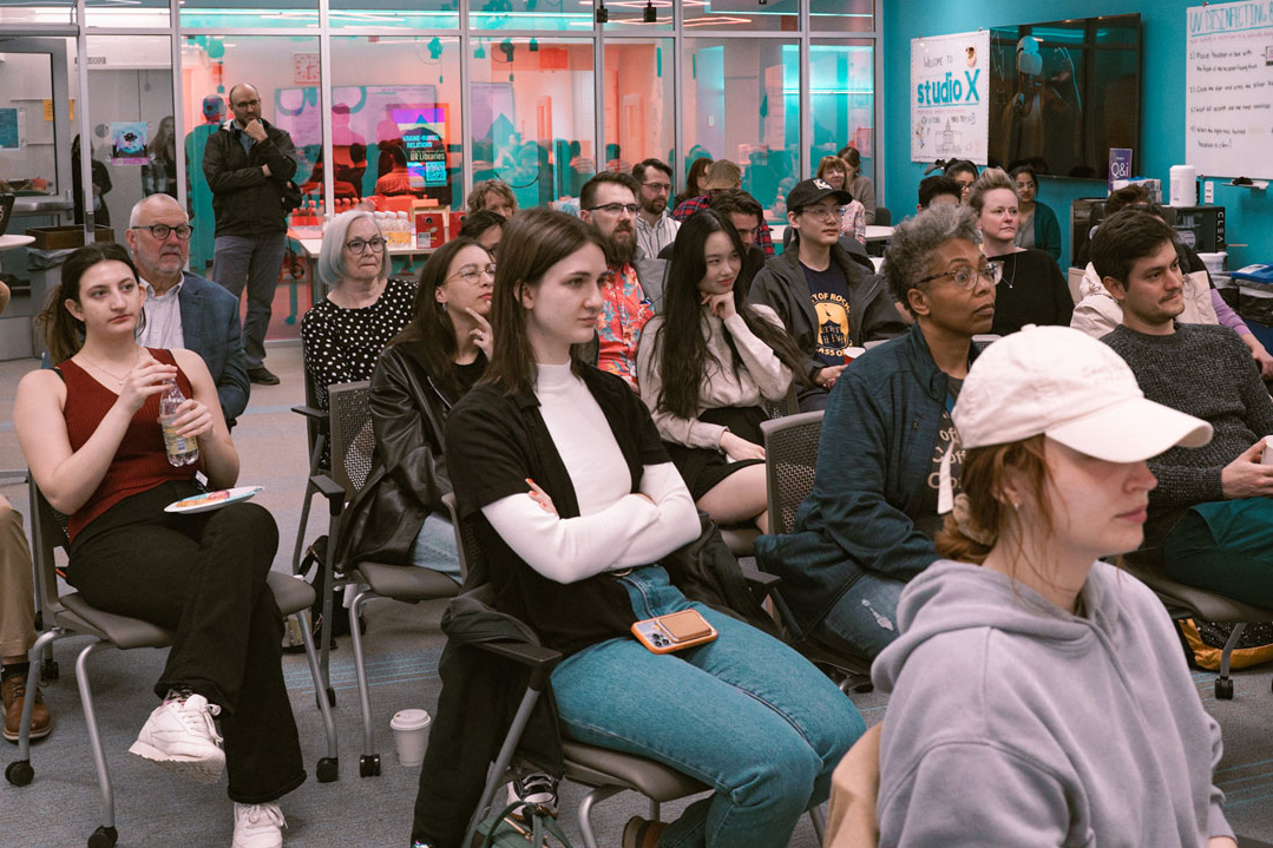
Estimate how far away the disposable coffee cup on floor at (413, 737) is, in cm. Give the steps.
Opposite edges: (410, 708), (410, 767)
Actual span ≈ 15.0 cm
Span in pixels = 767 − 708 = 59 px
Focal length ≈ 1300 px
Distance from the camera = focal length × actual span ÷ span in pixels = 1300 × 15.0 ÷ 59 = 330.5 cm
